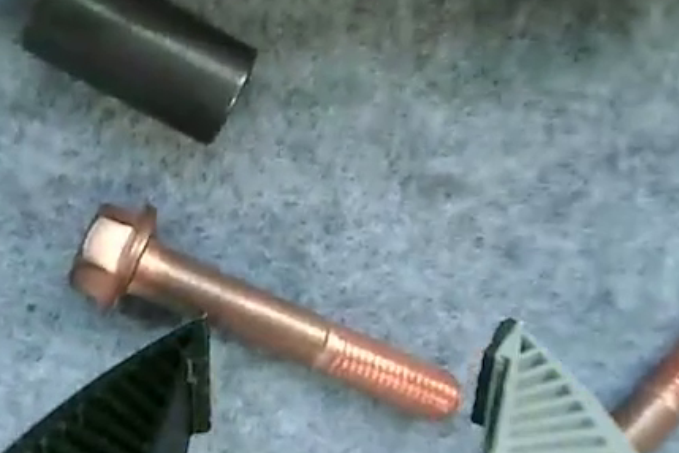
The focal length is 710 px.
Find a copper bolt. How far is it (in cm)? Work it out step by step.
Pixel: (261, 317)
Opposite edges: (83, 241), (447, 371)
Span in the image = √((447 − 83)² + (371 − 241)²) = 387 px
Physical span ≈ 7.1 cm
Depth = focal length × physical span / span in the image = 710 × 7.1 / 387 = 13.0 cm
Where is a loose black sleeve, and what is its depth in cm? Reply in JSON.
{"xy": [140, 45], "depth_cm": 10.9}
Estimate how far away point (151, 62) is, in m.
0.110
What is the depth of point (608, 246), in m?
0.135
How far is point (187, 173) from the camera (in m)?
0.127
